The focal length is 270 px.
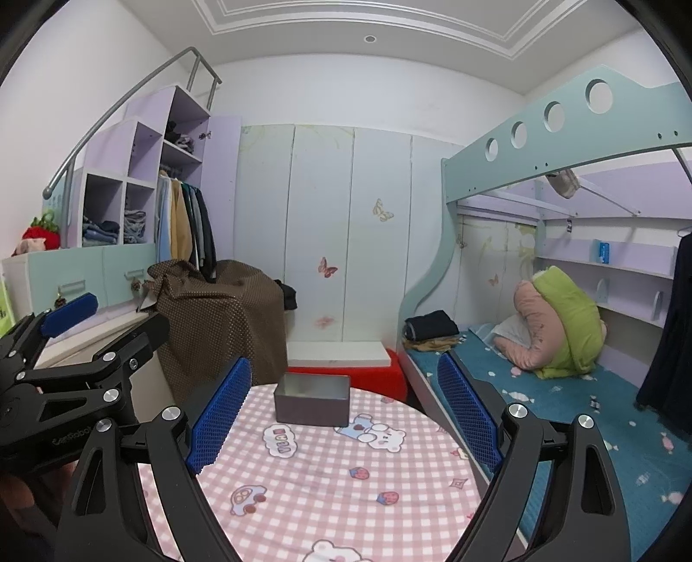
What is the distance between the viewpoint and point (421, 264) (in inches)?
69.81

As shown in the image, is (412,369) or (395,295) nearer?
(412,369)

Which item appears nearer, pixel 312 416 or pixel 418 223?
pixel 312 416

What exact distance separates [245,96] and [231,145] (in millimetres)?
470

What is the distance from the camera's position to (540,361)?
43.26 inches

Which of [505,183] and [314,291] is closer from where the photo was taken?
[505,183]

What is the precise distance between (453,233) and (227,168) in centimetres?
159.7

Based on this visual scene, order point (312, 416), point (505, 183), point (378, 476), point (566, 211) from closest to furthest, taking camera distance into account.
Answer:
point (378, 476)
point (312, 416)
point (505, 183)
point (566, 211)

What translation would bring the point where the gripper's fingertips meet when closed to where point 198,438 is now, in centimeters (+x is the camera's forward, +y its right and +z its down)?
(-6.2, -4.7, 1.2)

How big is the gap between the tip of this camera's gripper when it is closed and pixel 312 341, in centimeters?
172.8

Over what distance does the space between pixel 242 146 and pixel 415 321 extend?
1.665 m

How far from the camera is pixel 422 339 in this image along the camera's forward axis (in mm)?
1552

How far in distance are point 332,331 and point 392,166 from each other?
1.204 meters

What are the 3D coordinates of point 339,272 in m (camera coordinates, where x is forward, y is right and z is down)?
(1.763, -0.016, -0.098)

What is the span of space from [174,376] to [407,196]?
1736 mm

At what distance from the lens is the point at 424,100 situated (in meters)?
1.604

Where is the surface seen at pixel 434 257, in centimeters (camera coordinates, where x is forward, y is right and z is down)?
(176.6, 64.0, -21.1)

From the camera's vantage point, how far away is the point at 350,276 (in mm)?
1770

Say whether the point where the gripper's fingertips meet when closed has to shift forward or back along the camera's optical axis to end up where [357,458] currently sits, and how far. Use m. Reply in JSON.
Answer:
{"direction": "forward", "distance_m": 0.255}

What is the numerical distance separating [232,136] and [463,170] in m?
1.503

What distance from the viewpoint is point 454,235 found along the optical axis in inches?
67.74

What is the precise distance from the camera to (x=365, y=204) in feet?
5.571

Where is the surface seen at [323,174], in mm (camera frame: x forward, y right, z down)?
(1655, -121, -742)

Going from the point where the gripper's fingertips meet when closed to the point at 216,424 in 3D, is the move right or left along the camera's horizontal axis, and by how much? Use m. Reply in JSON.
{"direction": "left", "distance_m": 0.046}

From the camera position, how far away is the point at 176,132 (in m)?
1.423

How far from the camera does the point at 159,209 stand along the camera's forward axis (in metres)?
1.079

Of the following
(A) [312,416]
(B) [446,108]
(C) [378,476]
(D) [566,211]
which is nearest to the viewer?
(C) [378,476]
